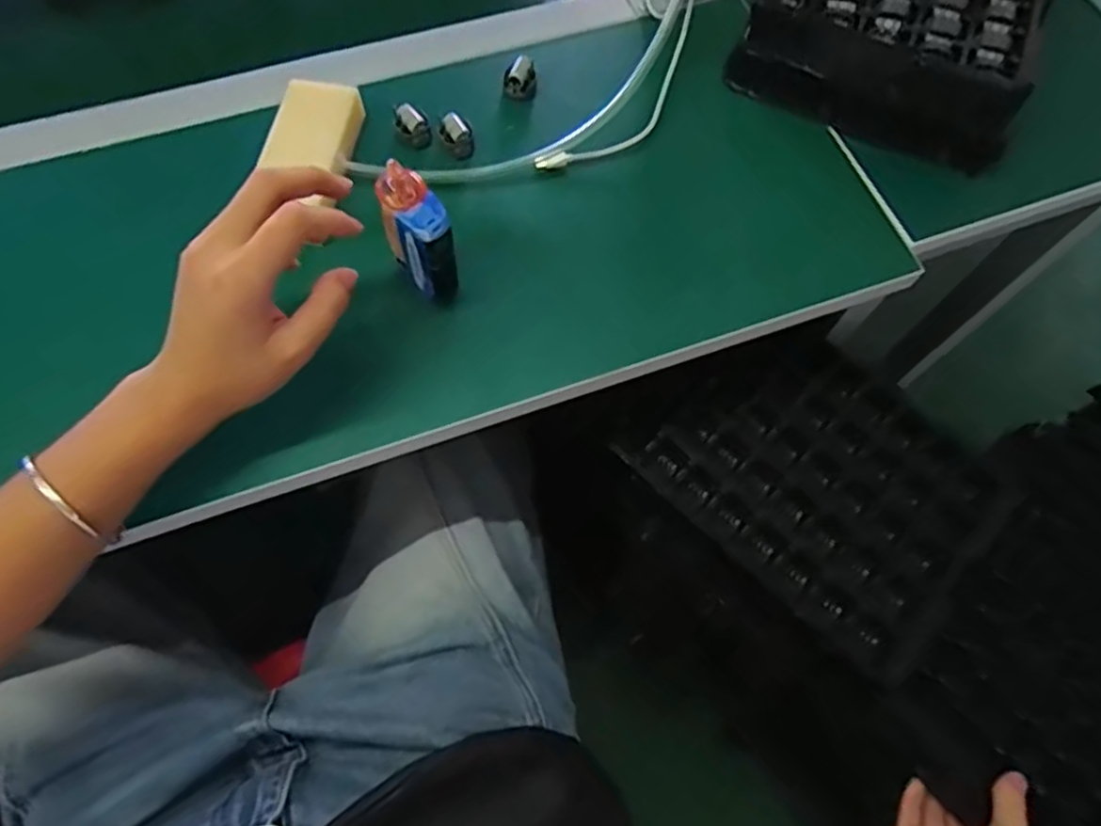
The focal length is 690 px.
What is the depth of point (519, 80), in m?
0.52
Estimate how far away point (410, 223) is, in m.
0.41
